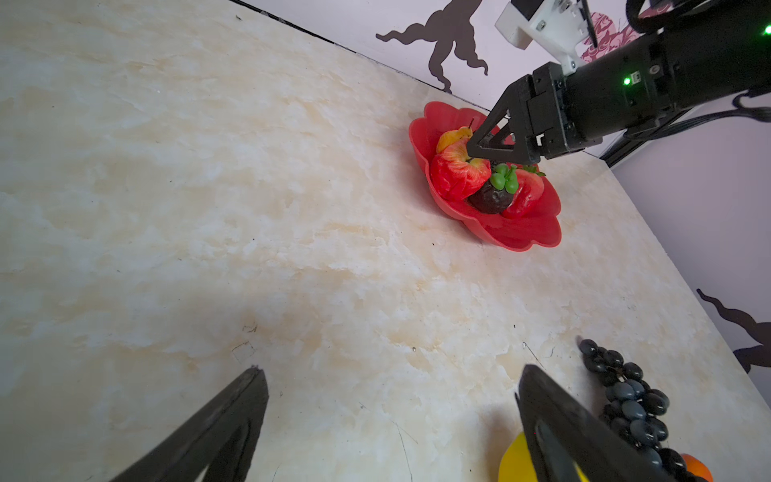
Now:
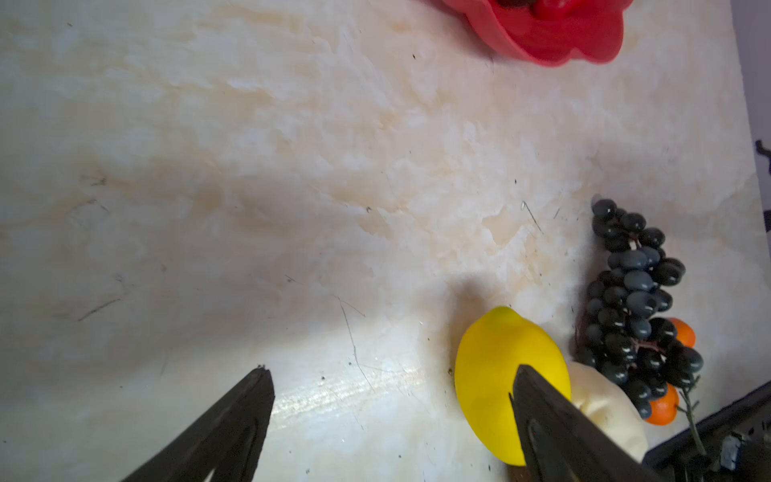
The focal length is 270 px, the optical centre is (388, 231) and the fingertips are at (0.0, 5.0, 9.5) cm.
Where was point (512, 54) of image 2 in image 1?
[494, 243]
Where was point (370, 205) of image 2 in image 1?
[414, 345]
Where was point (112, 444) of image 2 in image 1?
out of view
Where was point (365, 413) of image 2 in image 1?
out of view
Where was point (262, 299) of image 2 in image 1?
[343, 423]
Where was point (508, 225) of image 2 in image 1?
[516, 361]
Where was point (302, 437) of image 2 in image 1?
out of view
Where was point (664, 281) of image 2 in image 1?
[654, 410]
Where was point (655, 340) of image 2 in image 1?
[672, 474]
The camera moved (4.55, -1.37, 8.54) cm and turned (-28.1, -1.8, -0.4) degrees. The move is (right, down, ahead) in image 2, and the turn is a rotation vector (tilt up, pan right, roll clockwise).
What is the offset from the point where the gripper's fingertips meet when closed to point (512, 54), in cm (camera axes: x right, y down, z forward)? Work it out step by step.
Same point in image 1: (494, 243)
Lens distortion: small, but non-square pixels can throw off triangulation
Depth by eye ≈ 19.3 cm
Right of the camera ≈ 8.9 cm
Down from the camera ≈ -11.9 cm
From the fingertips = (right, down, depth) − fingertips = (8.9, -11.9, 19.3) − (0.0, 5.0, 9.5) = (8.9, -16.9, 9.8) cm
Between the fingers? no
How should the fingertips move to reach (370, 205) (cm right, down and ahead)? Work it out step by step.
Same point in image 1: (414, 345)
Lens distortion: small
With the camera's turn undone = (414, 345) rotated by (28.1, 1.8, 0.4) degrees = (420, 207)
Parallax in x = 420 − 370 = 50 px
Pixels from centre = 420 − 388 = 32 px
Depth = (focal length × move right − pixels from centre × move ahead) ÷ parallax = (270 × 4.55 − 32 × 8.54) ÷ 50 = (1228.5 − 273.28) ÷ 50 = 955.22 ÷ 50 = 19.1 cm
Right of the camera = (x − centre x) × depth ÷ focal length = (370 − 388) × 19.1 ÷ 270 = -1.3 cm
Down from the camera = (y − centre y) × depth ÷ focal length = (205 − 231) × 19.1 ÷ 270 = -1.8 cm
From the fingertips = (right, down, depth) − fingertips = (-1.3, -1.8, 19.1) − (0.0, 5.0, 9.5) = (-1.3, -6.8, 9.6) cm
Between the fingers? no
